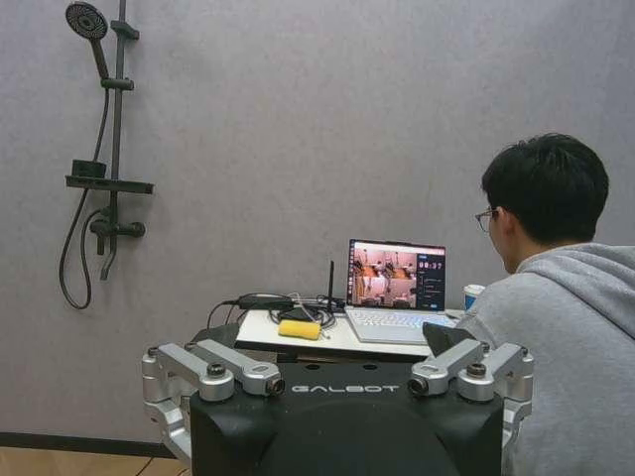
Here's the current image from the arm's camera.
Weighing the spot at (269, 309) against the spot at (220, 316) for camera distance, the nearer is the spot at (269, 309).
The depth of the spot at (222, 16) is 1.40 m.
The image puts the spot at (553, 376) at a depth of 0.50 m.
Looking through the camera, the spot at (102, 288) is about 1.51 m away.
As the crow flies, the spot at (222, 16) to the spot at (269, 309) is 1.07 m.
